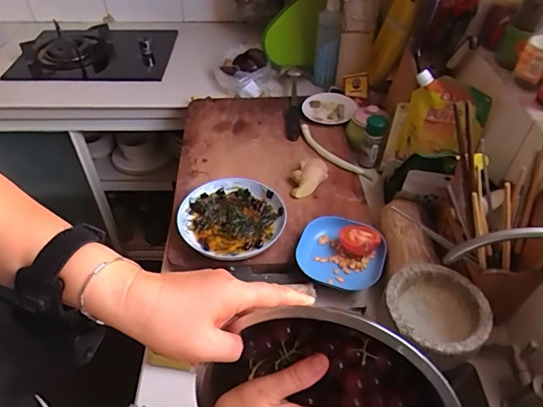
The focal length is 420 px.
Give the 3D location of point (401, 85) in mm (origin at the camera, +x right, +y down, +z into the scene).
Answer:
(288, -262, 938)

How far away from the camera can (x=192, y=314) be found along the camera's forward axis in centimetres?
29.2

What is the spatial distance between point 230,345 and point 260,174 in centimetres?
54.3

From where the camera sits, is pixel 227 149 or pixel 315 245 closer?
pixel 315 245

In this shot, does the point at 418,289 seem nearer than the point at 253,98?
Yes

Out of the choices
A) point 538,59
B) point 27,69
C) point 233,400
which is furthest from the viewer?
point 27,69

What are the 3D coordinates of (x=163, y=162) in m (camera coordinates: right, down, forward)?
(-0.350, -0.131, 1.351)

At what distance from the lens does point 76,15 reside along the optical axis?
54.68 inches

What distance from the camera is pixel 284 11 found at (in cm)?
120.2

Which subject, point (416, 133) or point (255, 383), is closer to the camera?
point (255, 383)

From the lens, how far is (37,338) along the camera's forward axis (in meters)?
0.33

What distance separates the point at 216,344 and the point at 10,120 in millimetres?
1121

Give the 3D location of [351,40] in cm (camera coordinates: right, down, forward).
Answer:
(18.5, -37.7, 97.7)

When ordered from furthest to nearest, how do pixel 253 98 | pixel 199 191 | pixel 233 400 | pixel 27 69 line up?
pixel 27 69 → pixel 253 98 → pixel 199 191 → pixel 233 400

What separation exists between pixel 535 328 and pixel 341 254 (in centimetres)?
27.8

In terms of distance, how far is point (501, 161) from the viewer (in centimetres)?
58.9

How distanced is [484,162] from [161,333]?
482mm

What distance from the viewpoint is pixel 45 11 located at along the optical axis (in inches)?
54.65

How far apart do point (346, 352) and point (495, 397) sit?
397 mm

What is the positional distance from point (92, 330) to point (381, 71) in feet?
2.88

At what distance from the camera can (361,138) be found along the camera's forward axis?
0.84m

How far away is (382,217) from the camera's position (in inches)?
27.24

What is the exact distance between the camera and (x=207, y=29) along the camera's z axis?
133.7cm
